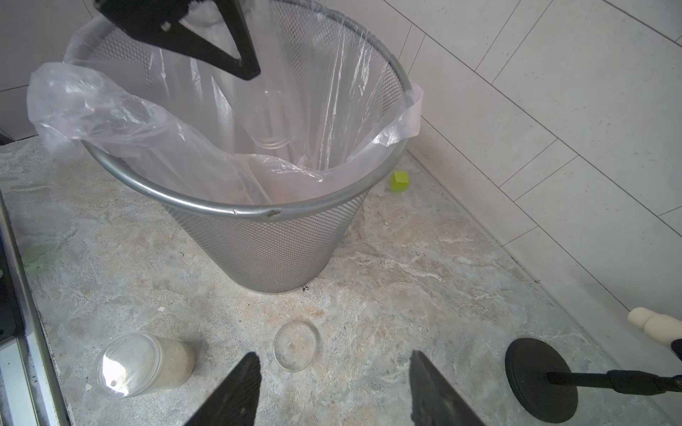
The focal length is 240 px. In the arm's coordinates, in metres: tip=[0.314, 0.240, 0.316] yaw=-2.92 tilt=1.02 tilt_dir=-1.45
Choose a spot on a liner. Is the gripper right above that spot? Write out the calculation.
Liner: at (111, 110)
Going straight down, the gripper lands at: (295, 378)
Error right in the image ~ -0.139 m
Error up in the image ~ 0.127 m
Image right, in the arm's axes = (cos(yaw), sin(yaw)) = (cos(-2.92), sin(-2.92)) = (-0.976, -0.220)
Image up, in the arm's axes = (-sin(yaw), cos(yaw)) = (0.220, -0.976)
Move = error right * image right + error up * image up = -0.139 * (-0.976, -0.220) + 0.127 * (0.220, -0.976) = (0.164, -0.093) m
New position = tip + move = (0.314, 0.240) + (0.164, -0.093) = (0.478, 0.147) m
Length of the move = sqrt(0.164**2 + (-0.093)**2) = 0.189 m
Lined up (within 0.02 m)? 0.189 >= 0.02, so no
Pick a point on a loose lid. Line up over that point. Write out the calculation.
Loose lid: at (296, 345)
Going straight down, the gripper lands at: (295, 378)
Error right in the image ~ -0.002 m
Error up in the image ~ 0.040 m
Image right, in the arm's axes = (cos(yaw), sin(yaw)) = (cos(-2.92), sin(-2.92)) = (-0.976, -0.220)
Image up, in the arm's axes = (-sin(yaw), cos(yaw)) = (0.220, -0.976)
Move = error right * image right + error up * image up = -0.002 * (-0.976, -0.220) + 0.040 * (0.220, -0.976) = (0.011, -0.039) m
New position = tip + move = (0.314, 0.240) + (0.011, -0.039) = (0.325, 0.201) m
Length of the move = sqrt(0.011**2 + (-0.039)**2) = 0.041 m
Lined up before moving (within 0.02 m)? 0.041 >= 0.02, so no
